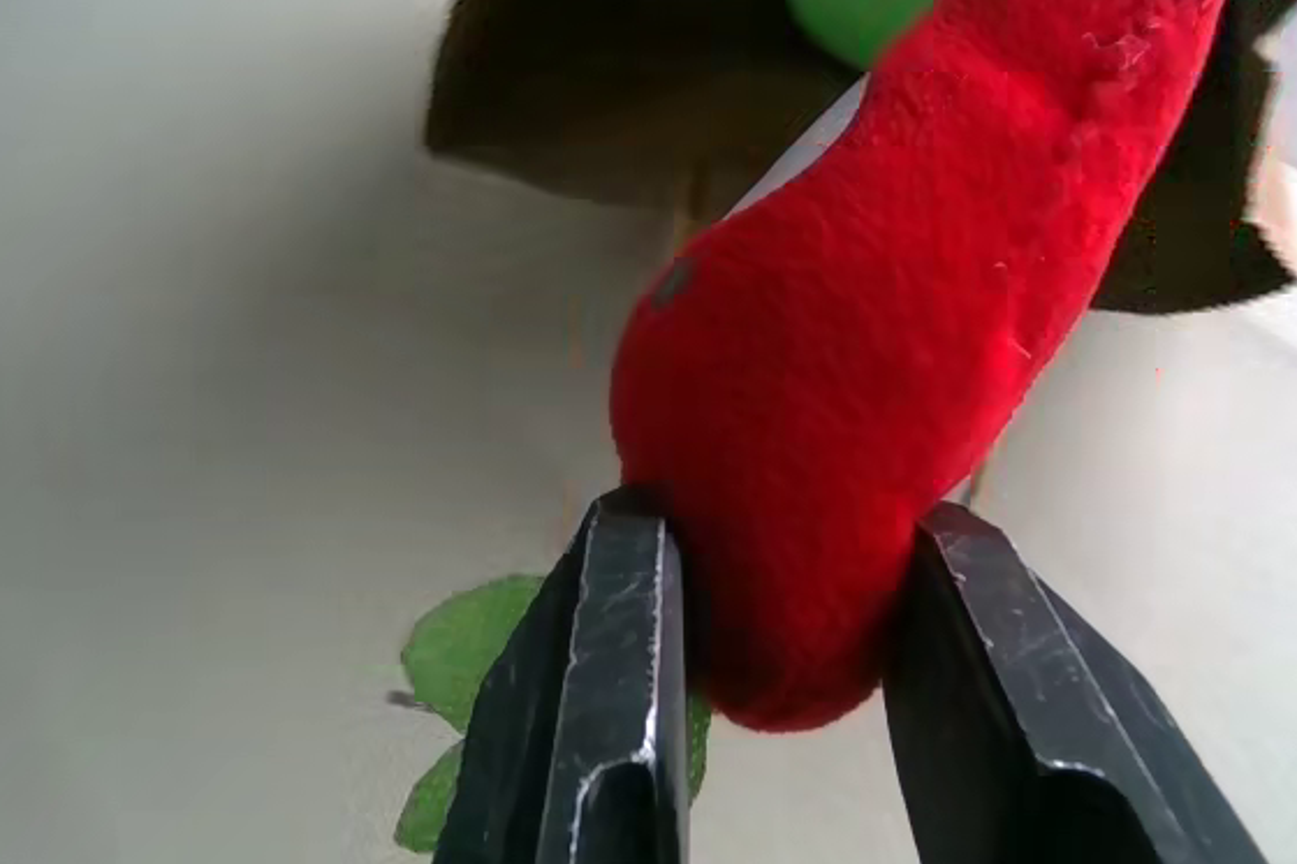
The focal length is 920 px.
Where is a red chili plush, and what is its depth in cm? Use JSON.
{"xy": [841, 346], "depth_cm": 7.8}
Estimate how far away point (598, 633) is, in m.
0.066
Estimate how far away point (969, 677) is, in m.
0.066
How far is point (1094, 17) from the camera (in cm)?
8.8
